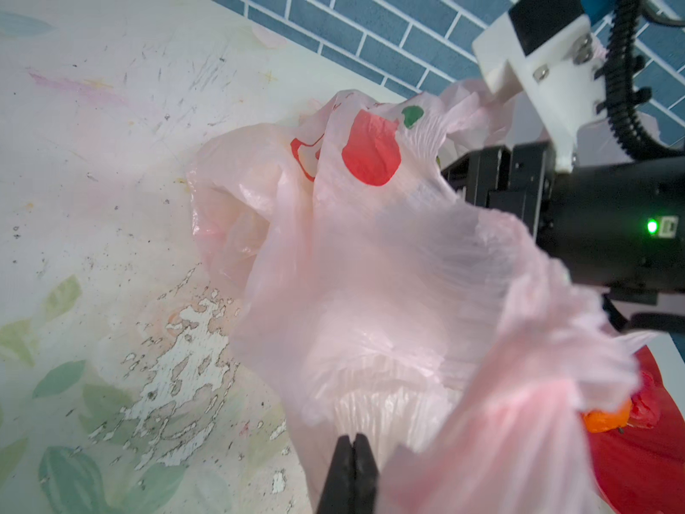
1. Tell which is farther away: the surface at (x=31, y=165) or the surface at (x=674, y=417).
the surface at (x=674, y=417)
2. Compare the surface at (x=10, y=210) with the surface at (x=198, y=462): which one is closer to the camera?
the surface at (x=198, y=462)
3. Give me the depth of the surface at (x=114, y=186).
26.3 cm
